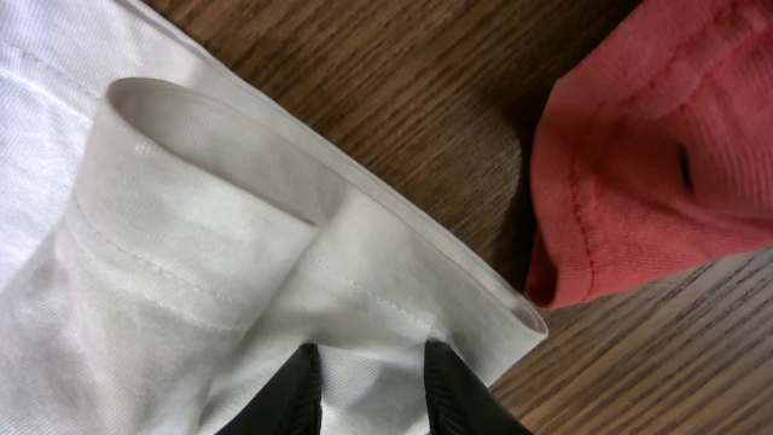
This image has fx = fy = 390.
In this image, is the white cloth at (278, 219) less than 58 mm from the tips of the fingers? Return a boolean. True
